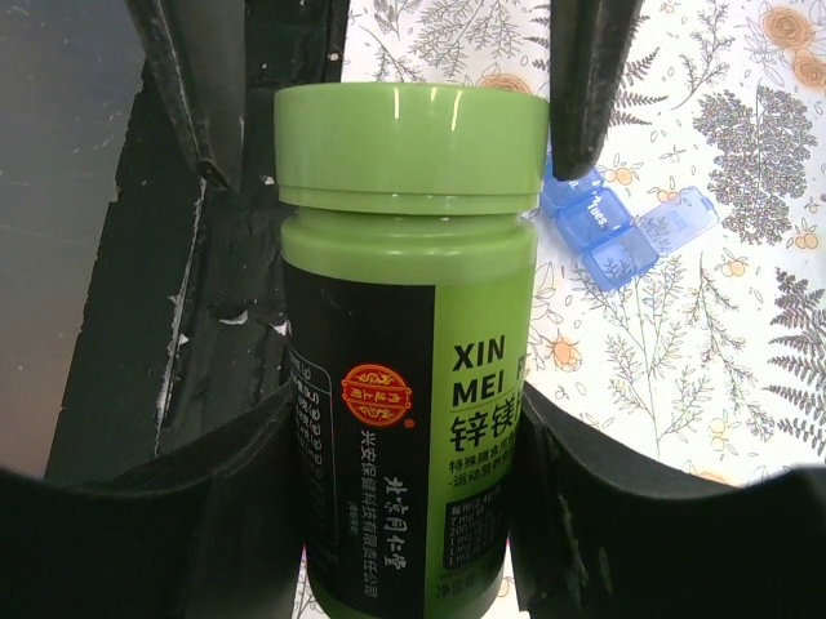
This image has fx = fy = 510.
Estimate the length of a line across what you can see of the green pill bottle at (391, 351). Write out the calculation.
True span ≈ 4.3 cm
Edges: (292, 351), (524, 351)
Span in the image = 524 − 292 = 232 px
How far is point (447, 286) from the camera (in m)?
0.08
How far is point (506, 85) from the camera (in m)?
0.35
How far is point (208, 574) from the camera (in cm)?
6.7
